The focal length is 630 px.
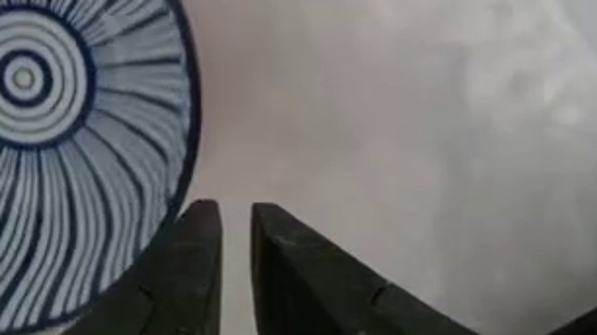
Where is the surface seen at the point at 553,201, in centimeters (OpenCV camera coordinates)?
(7.0, 0.9, 19.7)

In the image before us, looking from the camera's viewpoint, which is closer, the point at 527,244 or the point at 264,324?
the point at 264,324

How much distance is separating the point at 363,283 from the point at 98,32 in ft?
0.417

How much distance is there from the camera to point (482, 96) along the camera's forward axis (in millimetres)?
189

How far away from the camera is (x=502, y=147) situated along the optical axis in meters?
0.193

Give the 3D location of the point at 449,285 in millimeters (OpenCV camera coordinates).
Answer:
(43, 35, 204)

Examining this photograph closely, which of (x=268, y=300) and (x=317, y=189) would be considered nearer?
(x=268, y=300)

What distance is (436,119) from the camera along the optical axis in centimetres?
19.0

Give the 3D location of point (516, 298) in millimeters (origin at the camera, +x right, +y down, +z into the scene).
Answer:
(62, 38, 205)

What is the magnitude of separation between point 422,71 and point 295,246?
11.0 centimetres

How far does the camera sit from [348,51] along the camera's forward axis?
185mm

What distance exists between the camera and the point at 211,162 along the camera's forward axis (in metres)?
0.195

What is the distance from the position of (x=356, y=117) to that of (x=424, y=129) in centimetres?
1.9

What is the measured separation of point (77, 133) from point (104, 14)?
3.6 centimetres

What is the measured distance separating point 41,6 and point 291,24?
7.2 centimetres

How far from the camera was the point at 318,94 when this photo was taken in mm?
189

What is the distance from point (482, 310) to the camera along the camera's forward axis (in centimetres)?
20.7

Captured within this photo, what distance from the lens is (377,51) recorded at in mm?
185

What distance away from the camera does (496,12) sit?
0.598 ft

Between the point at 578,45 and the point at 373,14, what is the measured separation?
54mm
